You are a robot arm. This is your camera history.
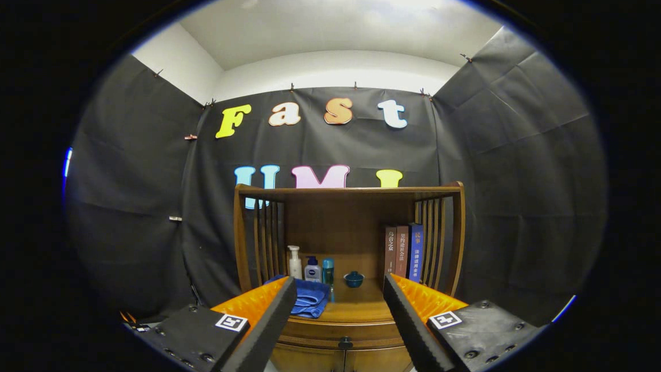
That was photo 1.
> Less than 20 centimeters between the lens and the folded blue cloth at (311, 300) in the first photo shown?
nope
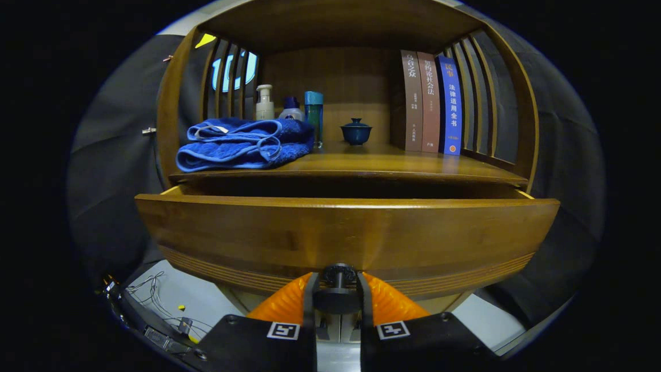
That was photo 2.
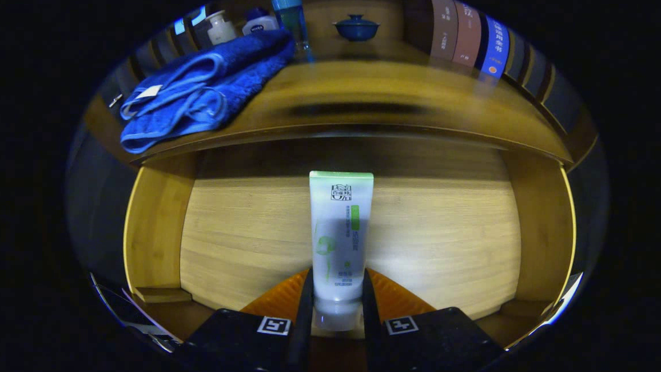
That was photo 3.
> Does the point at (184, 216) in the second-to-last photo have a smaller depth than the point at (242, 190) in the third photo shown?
yep
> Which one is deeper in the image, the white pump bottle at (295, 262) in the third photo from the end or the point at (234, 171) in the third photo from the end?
the point at (234, 171) in the third photo from the end
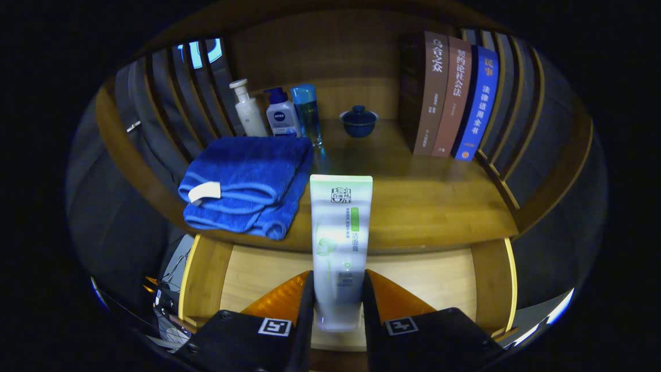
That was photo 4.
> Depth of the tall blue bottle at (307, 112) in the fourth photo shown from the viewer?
28.6 centimeters
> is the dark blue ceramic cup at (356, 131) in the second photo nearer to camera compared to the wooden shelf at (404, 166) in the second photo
nope
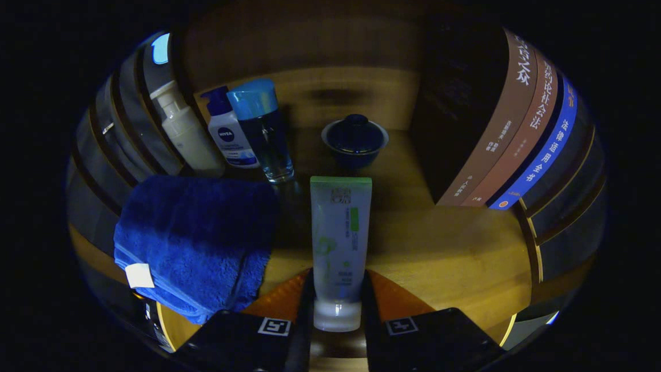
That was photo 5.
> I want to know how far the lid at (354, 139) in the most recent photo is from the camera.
18.4 centimeters
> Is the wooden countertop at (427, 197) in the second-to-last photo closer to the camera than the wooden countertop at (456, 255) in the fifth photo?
nope
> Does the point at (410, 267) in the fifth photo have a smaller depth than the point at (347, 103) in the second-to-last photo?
yep
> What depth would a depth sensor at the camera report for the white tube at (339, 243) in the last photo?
10.6 centimeters
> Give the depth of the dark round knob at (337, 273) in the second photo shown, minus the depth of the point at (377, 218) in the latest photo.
-6.0 centimeters
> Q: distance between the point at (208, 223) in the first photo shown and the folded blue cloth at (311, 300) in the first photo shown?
102.1 centimeters
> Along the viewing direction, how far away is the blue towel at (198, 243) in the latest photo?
10.7 centimeters
